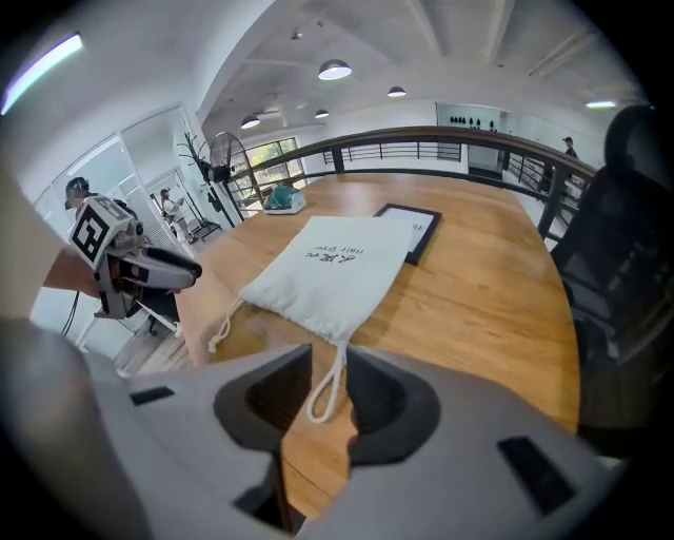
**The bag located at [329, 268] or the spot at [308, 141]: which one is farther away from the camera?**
The spot at [308, 141]

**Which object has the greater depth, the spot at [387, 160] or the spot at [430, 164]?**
The spot at [387, 160]

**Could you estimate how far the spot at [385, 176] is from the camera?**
681 mm

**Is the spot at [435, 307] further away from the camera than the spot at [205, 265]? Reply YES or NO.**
NO

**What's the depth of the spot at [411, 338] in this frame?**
172 mm

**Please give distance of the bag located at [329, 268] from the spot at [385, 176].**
677 mm

